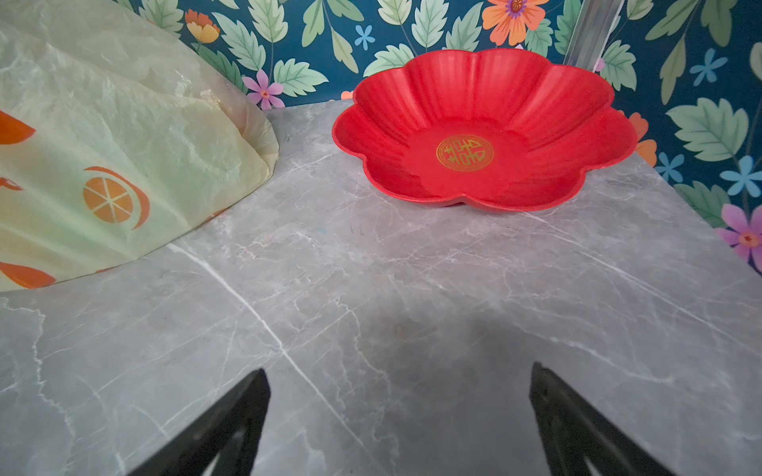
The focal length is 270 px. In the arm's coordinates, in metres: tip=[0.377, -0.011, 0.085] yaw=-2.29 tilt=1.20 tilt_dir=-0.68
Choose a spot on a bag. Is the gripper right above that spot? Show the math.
Bag: pixel (103, 144)
Going straight down, the gripper lands at: (409, 420)
Offset right in the picture ≈ -0.198 m
Offset up in the picture ≈ 0.139 m
Picture right, in the arm's axes = (cos(yaw), sin(yaw)) = (cos(-2.29), sin(-2.29)) = (-0.659, -0.752)
Picture up, in the arm's axes = (-sin(yaw), cos(yaw)) = (0.752, -0.659)
Move = offset right × picture right + offset up × picture up = -0.198 × (-0.659, -0.752) + 0.139 × (0.752, -0.659) = (0.235, 0.057) m
Target = tip + move = (0.377, -0.011) + (0.235, 0.057) = (0.612, 0.046) m
Distance to move = √(0.235² + 0.057²) = 0.242 m
Lined up (within 0.02 m)? 0.242 ≥ 0.02, so no
